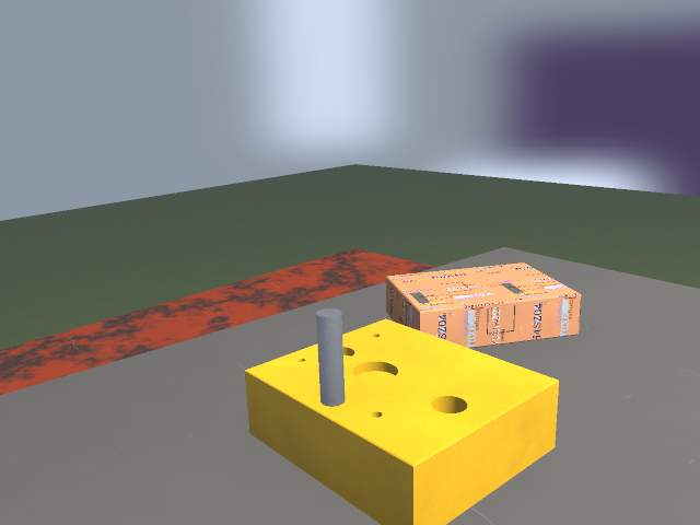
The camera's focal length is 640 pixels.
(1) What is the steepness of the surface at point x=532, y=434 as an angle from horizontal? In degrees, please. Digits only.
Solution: 90
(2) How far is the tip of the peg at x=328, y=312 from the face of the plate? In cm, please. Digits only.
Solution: 4.4
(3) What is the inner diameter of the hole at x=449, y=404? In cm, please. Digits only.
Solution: 1.7
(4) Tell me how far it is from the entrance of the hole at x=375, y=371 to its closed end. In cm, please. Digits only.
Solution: 0.6
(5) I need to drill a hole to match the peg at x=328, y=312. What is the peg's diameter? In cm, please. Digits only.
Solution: 1.2
